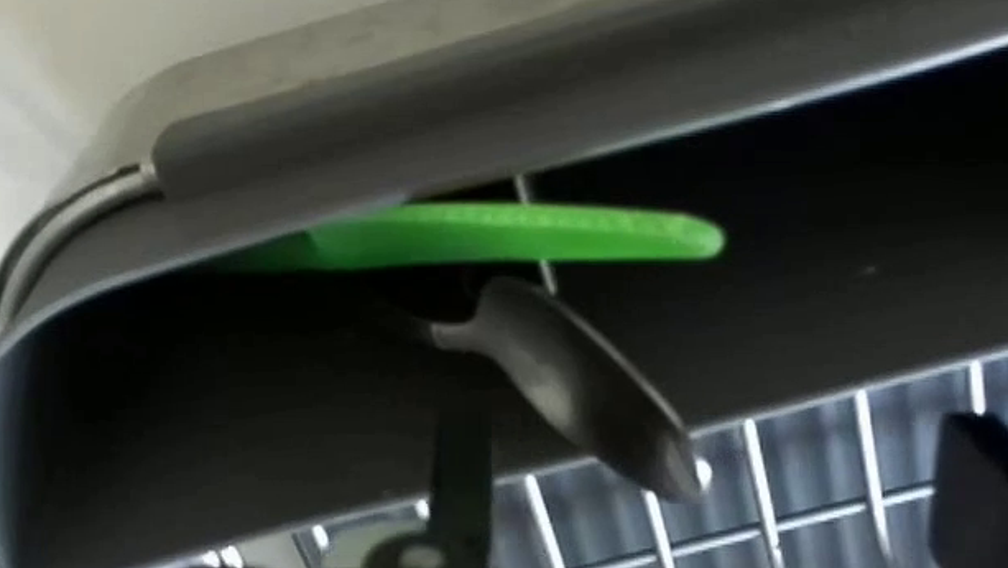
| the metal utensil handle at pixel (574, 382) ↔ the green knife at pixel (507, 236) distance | 0.024 m. |
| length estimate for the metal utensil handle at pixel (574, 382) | 0.043 m. |
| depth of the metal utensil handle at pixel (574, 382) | 0.180 m. |
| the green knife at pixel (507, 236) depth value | 0.178 m. |
